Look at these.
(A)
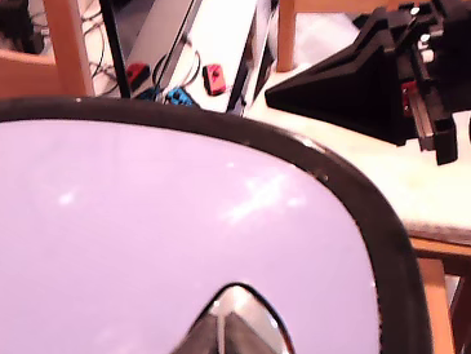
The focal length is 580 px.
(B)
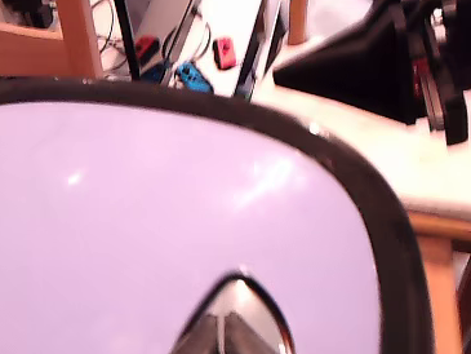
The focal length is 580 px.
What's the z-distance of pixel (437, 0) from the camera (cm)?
38.4cm
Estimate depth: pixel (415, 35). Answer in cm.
38.5cm
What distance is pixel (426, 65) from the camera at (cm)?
37.4cm
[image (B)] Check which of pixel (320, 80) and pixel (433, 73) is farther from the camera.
Pixel (320, 80)
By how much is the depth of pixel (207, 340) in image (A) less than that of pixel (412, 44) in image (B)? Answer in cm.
26.9cm
